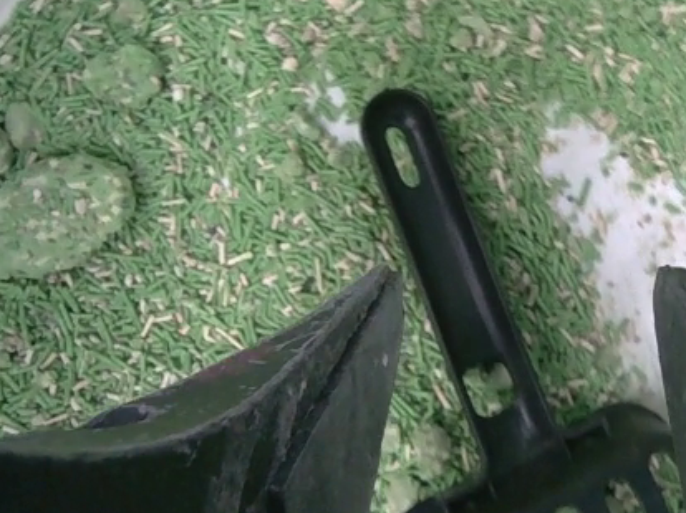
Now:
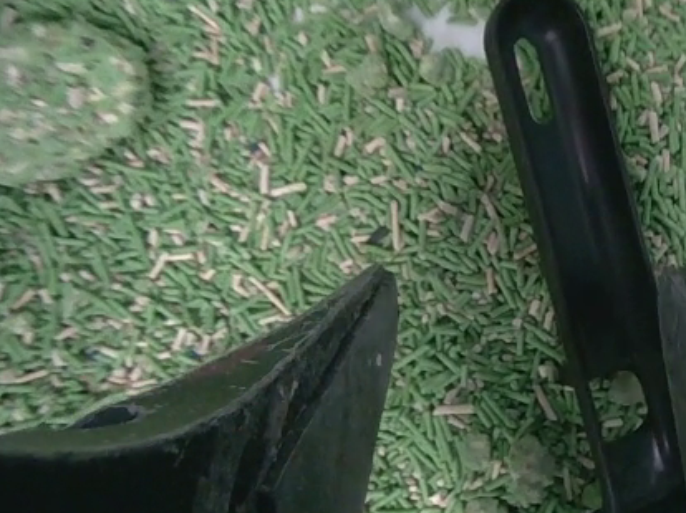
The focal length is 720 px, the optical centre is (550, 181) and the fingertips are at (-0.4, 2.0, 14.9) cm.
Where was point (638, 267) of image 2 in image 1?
[489, 286]
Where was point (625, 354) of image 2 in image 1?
[491, 351]
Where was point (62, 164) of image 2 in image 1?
[73, 256]
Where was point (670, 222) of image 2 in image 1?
[520, 249]
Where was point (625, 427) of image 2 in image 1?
[503, 408]
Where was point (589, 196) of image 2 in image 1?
[452, 236]
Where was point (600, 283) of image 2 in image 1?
[468, 300]
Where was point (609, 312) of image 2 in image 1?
[476, 321]
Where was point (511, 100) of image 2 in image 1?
[381, 172]
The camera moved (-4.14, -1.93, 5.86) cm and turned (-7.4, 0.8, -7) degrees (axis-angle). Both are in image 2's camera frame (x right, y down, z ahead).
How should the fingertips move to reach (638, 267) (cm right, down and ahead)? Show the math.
Match in image 1: (489, 286)
Lens distortion: small
Without the rotation = (489, 286) rotated by (7.4, -0.8, 7) degrees = (473, 184)
Shift in x = 473 - 638 = -165 px
Pixels from centre = 473 - 550 = -77 px
Depth = (focal length × move right - pixels from centre × move ahead) / shift = (720 × (-4.14) - (-77) × 5.86) / (-165) = (-2980.8 - (-451.22)) / (-165) = -2529.58 / (-165) = 15.3 cm
Right of the camera = (x - centre x) × depth / focal length = (638 - 550) × 15.3 / 720 = 1.9 cm
Down from the camera = (y - centre y) × depth / focal length = (267 - 181) × 15.3 / 720 = 1.8 cm
From the fingertips = (right, down, depth) - fingertips = (1.9, 1.8, 15.3) - (-0.4, 2.0, 14.9) = (2.3, -0.2, 0.4) cm
Between the fingers? maybe
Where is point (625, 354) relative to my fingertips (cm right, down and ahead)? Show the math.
Match in image 1: (491, 351)
Lens distortion: small
Without the rotation = (491, 351) rotated by (7.4, -0.8, 7) degrees = (468, 247)
Shift in x = 468 - 625 = -157 px
Pixels from centre = 468 - 550 = -82 px
Depth = (focal length × move right - pixels from centre × move ahead) / shift = (720 × (-4.14) - (-82) × 5.86) / (-157) = (-2980.8 - (-480.52)) / (-157) = -2500.28 / (-157) = 15.9 cm
Right of the camera = (x - centre x) × depth / focal length = (625 - 550) × 15.9 / 720 = 1.7 cm
Down from the camera = (y - centre y) × depth / focal length = (354 - 181) × 15.9 / 720 = 3.8 cm
From the fingertips = (right, down, depth) - fingertips = (1.7, 3.8, 15.9) - (-0.4, 2.0, 14.9) = (2.1, 1.8, 1.0) cm
Between the fingers? no
